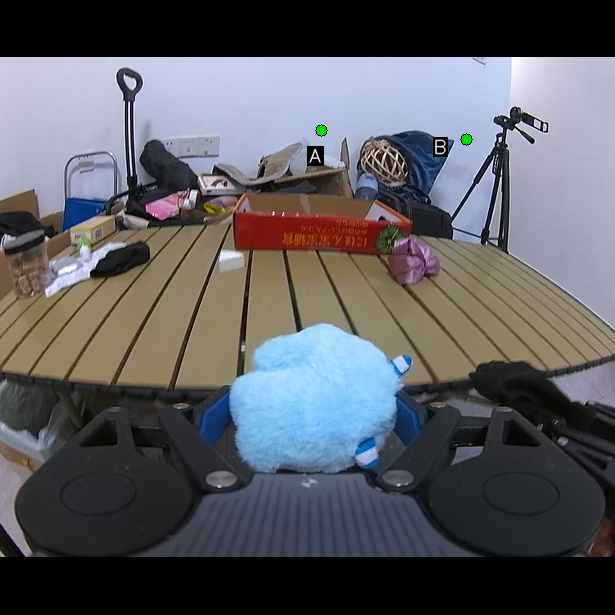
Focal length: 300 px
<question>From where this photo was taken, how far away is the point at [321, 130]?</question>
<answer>About 1.127 m</answer>
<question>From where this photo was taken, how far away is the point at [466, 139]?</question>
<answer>About 1.191 m</answer>
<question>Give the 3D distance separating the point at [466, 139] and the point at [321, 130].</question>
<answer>About 0.740 m</answer>
